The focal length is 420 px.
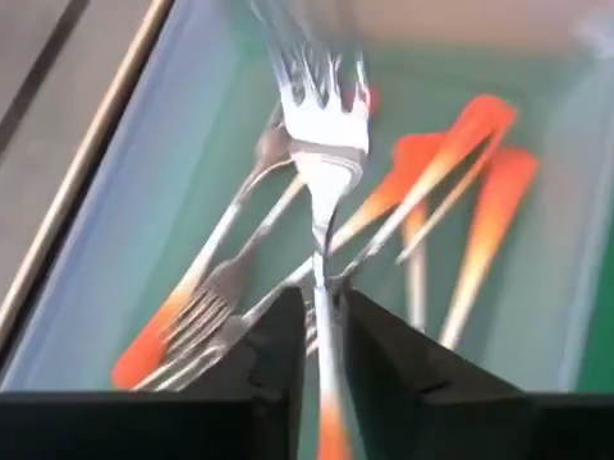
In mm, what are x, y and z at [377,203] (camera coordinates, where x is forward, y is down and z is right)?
(214, -13, 36)

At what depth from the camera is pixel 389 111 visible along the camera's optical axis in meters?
0.23

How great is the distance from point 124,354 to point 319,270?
4.31 inches

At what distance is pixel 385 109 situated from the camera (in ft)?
0.76

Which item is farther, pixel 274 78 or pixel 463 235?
pixel 274 78

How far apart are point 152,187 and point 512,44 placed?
0.689 ft

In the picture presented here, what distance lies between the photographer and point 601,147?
21.2 centimetres

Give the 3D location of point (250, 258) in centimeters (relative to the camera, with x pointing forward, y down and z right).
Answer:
(21.8, 1.5, -3.0)

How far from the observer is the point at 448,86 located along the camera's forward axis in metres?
0.23

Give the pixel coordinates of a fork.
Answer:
[320,153]

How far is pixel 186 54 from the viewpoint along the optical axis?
236mm

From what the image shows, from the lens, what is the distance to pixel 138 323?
0.21 metres

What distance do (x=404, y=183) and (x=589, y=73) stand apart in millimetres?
113

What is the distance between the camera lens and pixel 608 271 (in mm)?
198

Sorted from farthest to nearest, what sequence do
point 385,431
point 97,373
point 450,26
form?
point 450,26 → point 97,373 → point 385,431

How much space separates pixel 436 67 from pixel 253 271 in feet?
0.49

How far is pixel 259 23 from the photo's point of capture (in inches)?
9.44

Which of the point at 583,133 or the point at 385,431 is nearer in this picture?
the point at 385,431
